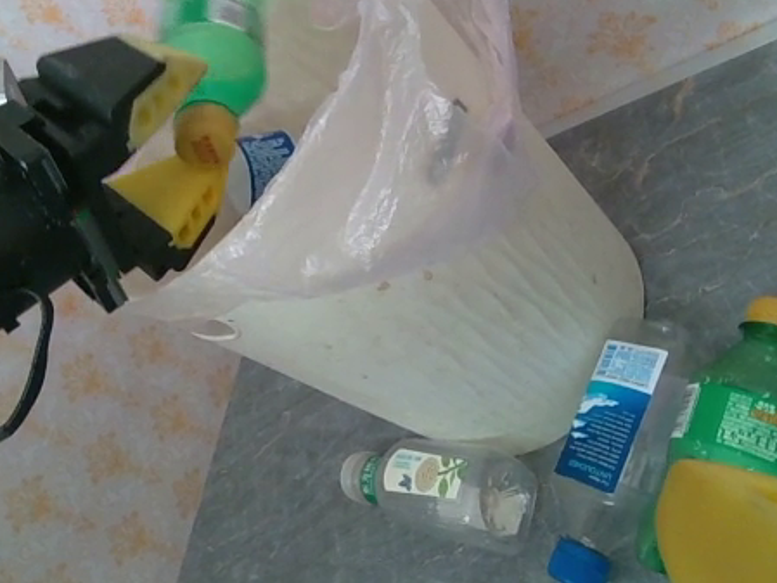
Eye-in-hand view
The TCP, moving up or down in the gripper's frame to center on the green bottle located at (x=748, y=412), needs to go 15.1 cm down.
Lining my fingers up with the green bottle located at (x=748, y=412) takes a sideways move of 21.3 cm to the right.
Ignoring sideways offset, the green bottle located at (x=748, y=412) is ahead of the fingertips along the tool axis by 19.3 cm.
